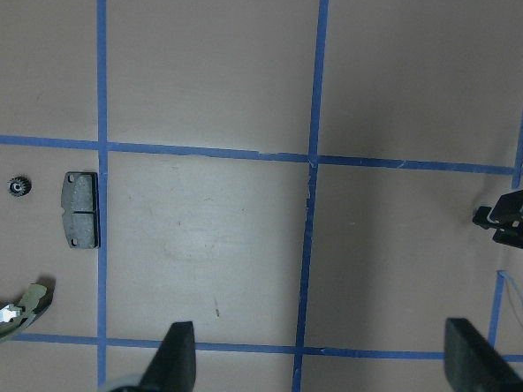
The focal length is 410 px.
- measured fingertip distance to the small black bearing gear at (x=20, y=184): 0.435 m
